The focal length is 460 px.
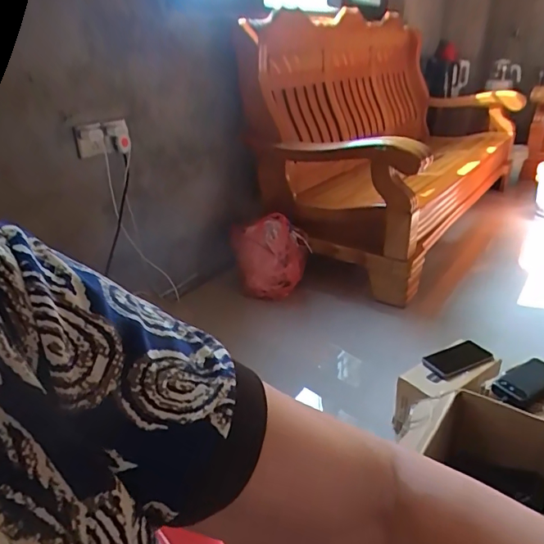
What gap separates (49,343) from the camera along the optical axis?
173mm

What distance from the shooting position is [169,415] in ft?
0.639

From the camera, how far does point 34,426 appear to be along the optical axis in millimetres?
168

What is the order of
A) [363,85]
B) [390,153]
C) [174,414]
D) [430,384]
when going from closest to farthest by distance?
[174,414] → [430,384] → [390,153] → [363,85]

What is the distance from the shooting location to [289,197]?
1.815 m

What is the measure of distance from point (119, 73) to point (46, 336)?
132.6cm

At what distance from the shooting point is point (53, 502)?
6.80 inches

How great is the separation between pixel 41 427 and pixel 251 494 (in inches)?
4.18

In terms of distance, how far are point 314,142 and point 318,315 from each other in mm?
663

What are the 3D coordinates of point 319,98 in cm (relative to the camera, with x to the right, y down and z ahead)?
(19.0, -68.8, 183.2)

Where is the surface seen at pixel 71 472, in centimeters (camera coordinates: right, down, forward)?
(-7.6, 7.6, 17.5)

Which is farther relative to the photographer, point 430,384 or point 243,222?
point 243,222

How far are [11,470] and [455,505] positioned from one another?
215 mm

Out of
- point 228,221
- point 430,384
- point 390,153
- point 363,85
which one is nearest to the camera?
point 430,384

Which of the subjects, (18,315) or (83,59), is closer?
(18,315)

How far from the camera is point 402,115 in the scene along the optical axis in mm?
2490

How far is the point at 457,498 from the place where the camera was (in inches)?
9.89

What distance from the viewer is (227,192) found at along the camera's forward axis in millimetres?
1700

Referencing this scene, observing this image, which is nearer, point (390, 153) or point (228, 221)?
point (390, 153)

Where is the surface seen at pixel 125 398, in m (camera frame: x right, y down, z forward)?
(-0.060, 0.052, 0.190)

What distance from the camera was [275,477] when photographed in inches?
9.06

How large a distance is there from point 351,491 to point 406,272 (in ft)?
4.855

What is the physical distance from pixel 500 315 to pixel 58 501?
1699mm
